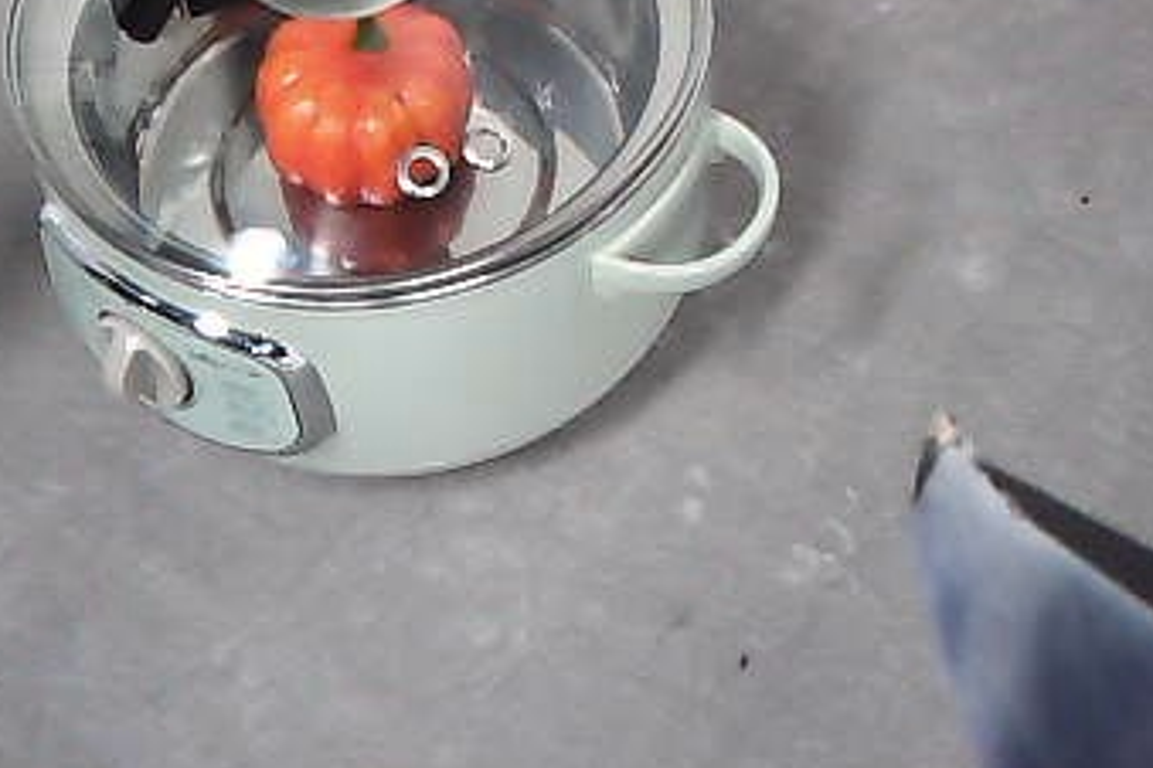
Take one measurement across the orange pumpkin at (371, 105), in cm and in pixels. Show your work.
Real span ≈ 7.8 cm
Edges: (256, 105), (467, 105)
Span in the image = 467 − 256 = 211 px
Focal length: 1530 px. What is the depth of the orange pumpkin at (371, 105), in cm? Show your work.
Distance = focal length × real span ÷ span in the image = 1530 × 7.8 ÷ 211 = 56.6 cm
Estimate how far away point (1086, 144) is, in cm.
62.9
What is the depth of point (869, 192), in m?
0.624
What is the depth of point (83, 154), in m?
0.517
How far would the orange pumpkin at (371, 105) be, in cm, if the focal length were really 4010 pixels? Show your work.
Distance = focal length × real span ÷ span in the image = 4010 × 7.8 ÷ 211 = 148.2 cm
